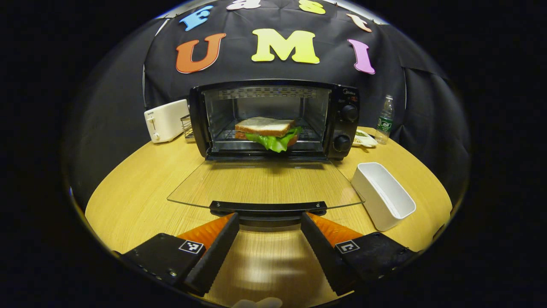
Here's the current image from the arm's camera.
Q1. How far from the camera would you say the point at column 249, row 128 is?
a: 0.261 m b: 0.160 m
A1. a: 0.261 m

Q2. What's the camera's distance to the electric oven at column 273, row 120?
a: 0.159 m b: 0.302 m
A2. b: 0.302 m

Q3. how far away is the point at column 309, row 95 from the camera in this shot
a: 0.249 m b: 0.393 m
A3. a: 0.249 m

